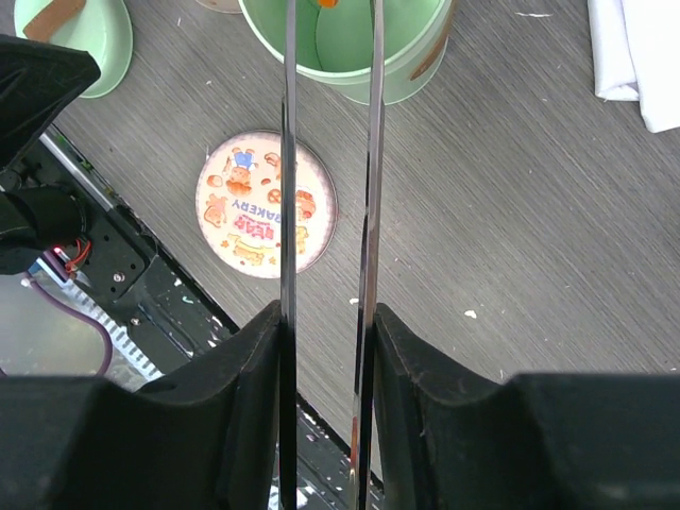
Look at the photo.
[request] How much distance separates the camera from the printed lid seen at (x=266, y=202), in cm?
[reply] Estimated at 37.5cm.
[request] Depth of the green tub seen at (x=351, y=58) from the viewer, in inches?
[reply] 13.3in.
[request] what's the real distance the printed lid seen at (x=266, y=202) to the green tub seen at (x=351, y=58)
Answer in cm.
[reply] Best guess: 14.0cm.
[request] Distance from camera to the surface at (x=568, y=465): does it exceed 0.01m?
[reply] yes
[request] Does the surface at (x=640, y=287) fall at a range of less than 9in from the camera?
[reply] no
